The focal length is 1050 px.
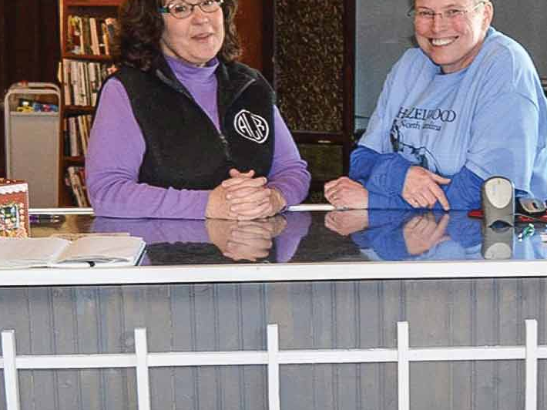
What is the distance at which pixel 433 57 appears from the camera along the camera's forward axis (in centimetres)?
284

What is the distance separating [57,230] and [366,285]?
838 mm

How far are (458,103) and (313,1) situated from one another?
243 cm

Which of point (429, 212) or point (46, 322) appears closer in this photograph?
point (46, 322)

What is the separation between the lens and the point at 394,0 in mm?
5284

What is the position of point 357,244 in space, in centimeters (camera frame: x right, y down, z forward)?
(18, 9, 227)

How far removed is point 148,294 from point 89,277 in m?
0.13

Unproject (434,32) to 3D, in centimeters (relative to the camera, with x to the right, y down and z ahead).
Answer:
(43, -46, 279)

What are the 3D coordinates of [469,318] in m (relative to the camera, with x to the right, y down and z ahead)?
(0.40, 0.23, 2.13)

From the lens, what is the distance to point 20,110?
6648mm

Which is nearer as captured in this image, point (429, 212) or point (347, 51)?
point (429, 212)

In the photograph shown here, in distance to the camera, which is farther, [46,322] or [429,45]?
[429,45]

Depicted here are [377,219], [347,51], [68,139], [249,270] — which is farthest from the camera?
[68,139]

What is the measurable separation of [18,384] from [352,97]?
120 inches

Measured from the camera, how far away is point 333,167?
16.8 feet

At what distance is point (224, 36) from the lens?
9.85ft

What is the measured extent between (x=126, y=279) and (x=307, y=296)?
1.19 ft

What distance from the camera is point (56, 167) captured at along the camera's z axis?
6.61m

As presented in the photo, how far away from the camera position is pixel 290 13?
522cm

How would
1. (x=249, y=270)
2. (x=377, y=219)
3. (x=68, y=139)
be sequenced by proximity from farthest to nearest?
(x=68, y=139), (x=377, y=219), (x=249, y=270)

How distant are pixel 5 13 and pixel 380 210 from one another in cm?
539

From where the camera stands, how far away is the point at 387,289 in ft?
6.94

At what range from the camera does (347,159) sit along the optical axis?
5036mm
